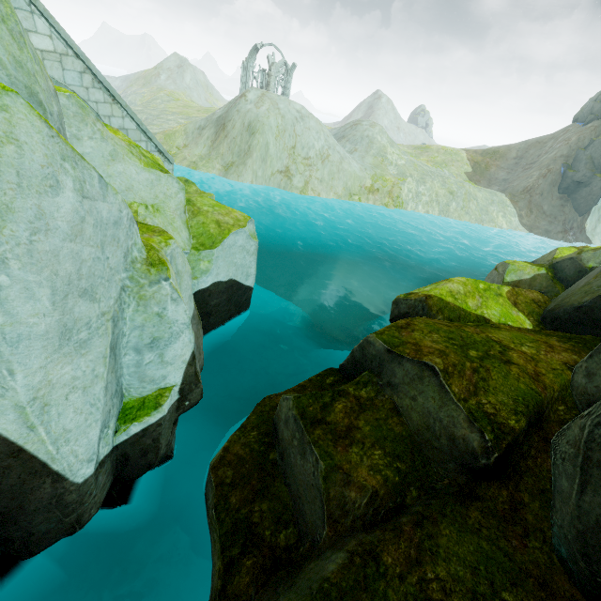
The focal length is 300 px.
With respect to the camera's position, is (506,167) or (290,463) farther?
(506,167)

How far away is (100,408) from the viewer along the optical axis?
518 centimetres

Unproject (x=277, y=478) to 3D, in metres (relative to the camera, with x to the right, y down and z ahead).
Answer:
(-0.54, 4.18, 7.06)

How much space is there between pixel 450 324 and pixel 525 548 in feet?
17.2

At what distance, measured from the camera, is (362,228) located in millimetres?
34938

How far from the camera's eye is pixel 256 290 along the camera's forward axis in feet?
66.5

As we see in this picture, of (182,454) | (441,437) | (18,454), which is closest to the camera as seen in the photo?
(18,454)

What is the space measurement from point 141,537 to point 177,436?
275cm

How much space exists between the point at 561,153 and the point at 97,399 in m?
59.6

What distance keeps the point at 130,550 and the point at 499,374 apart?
10560 millimetres

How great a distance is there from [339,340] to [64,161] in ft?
61.3

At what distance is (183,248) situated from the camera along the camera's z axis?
10258mm

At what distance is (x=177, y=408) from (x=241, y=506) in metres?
2.66

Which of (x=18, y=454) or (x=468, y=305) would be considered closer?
(x=18, y=454)

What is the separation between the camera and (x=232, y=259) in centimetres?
1177

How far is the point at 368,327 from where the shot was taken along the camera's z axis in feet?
73.8

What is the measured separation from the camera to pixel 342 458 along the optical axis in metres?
5.69

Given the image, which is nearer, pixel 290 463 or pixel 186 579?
pixel 290 463

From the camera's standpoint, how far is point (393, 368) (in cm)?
686

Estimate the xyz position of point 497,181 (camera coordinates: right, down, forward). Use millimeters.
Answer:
(31036, -18740, 47406)

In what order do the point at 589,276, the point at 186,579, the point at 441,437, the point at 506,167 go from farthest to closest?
the point at 506,167, the point at 589,276, the point at 186,579, the point at 441,437

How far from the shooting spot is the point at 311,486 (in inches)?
231

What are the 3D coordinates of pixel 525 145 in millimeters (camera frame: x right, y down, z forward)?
(37094, -25633, 49562)
